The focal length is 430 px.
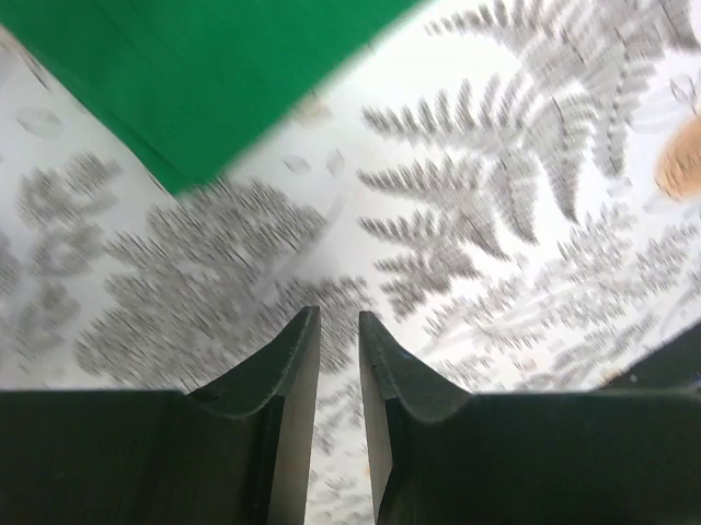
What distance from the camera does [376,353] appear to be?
0.329ft

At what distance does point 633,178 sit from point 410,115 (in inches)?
3.95

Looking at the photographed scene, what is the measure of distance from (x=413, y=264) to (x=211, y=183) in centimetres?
8.1

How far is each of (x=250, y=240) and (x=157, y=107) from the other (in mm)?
50

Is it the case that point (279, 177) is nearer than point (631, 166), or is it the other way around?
point (279, 177)

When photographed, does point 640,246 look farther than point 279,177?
Yes

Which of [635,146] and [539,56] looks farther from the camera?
[635,146]

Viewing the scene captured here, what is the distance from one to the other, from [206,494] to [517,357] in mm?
209

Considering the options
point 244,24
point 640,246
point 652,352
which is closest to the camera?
point 244,24

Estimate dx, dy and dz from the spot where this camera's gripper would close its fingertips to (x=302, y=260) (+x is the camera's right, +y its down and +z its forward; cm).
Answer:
(-1.3, -2.0, 0.7)

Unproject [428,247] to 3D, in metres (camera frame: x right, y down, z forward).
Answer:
(0.033, -0.007, 0.165)

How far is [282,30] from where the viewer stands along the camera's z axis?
11.0 cm

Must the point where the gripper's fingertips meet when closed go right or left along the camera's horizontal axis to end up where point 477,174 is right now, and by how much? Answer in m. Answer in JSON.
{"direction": "right", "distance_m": 0.049}

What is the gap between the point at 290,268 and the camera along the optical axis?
0.514ft

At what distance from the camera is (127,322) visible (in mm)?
155

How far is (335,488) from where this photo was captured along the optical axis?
0.26 m

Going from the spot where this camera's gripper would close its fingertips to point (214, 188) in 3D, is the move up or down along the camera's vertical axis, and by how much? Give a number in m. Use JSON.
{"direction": "up", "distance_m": 0.042}

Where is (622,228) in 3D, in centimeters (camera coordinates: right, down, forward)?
(12.0, -1.6, 18.2)

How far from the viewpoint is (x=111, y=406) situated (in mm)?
33

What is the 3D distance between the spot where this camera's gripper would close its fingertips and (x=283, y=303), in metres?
0.03

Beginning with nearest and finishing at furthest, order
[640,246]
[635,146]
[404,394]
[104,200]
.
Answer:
1. [404,394]
2. [104,200]
3. [635,146]
4. [640,246]

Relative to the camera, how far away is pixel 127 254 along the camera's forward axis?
13.9cm

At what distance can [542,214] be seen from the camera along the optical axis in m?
0.17

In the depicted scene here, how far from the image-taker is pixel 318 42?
11.4 centimetres

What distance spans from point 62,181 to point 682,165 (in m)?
0.22

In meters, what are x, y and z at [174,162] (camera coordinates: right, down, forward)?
(-0.049, -0.030, 0.124)
